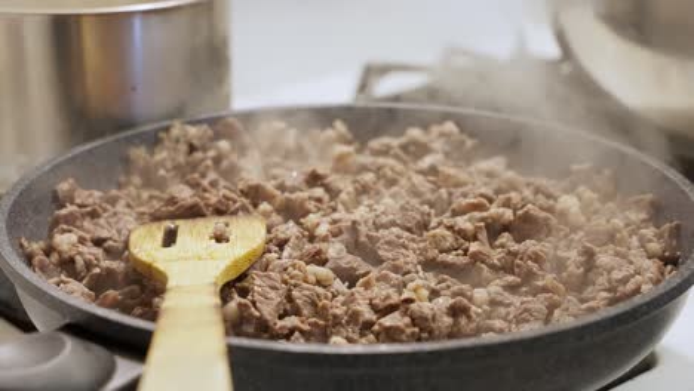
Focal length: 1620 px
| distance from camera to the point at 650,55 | 0.814 m |
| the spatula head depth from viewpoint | 0.653 m |
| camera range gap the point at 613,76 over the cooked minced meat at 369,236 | 0.159 m |
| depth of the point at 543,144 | 0.805 m |
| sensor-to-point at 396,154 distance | 0.812 m |
